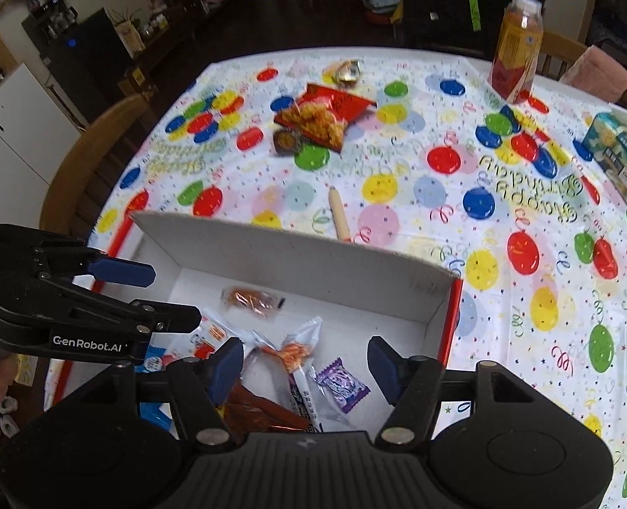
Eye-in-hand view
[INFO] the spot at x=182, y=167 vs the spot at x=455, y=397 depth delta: 34.1 centimeters
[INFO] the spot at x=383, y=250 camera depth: 19.1 centimeters
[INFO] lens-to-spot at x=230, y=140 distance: 43.0 centimeters
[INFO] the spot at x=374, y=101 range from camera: 38.8 centimeters
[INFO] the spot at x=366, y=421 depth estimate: 24.1 centimeters
